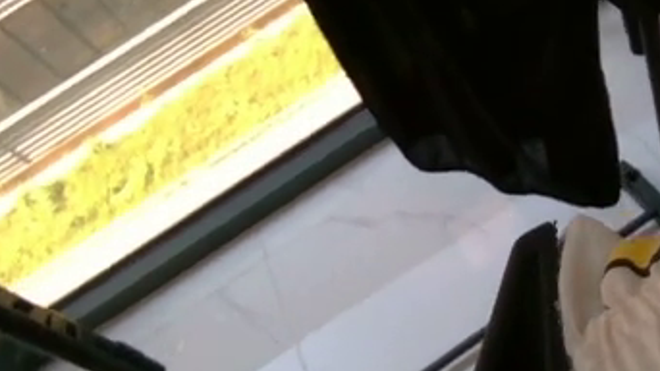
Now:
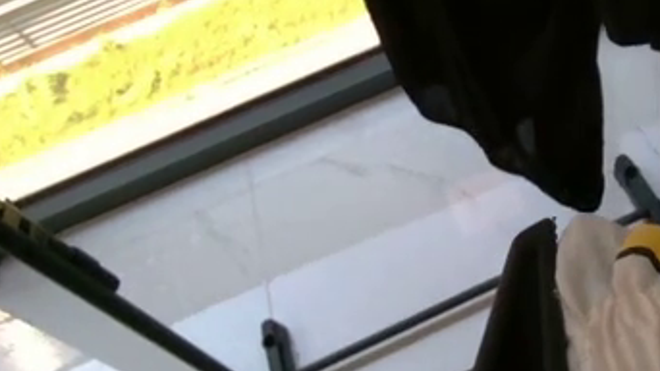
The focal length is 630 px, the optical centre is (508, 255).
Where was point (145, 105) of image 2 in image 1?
[142, 198]
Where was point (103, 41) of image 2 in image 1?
[92, 144]
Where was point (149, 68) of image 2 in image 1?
[141, 162]
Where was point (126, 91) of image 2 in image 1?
[122, 188]
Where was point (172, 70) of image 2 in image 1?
[163, 160]
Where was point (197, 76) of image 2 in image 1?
[188, 161]
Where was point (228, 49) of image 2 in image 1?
[213, 130]
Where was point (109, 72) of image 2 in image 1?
[102, 173]
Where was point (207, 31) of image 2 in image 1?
[190, 117]
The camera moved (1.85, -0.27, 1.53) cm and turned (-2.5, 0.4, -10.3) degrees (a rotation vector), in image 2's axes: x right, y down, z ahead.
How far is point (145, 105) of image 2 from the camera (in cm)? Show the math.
Same point in image 1: (142, 198)
Lens distortion: small
Corrected for the turn = (142, 198) rotated by (2.5, -0.4, 10.3) degrees = (152, 104)
Disparity in x = 152 − 145 = 7 px, too small to triangulate
Depth by eye ≈ 223.5 cm
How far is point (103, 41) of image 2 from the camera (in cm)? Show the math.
Same point in image 1: (92, 144)
Lens distortion: small
Corrected for the turn = (92, 144) rotated by (2.5, -0.4, 10.3) degrees = (110, 41)
Disparity in x = 110 − 103 = 7 px, too small to triangulate
Depth by eye ≈ 209.0 cm
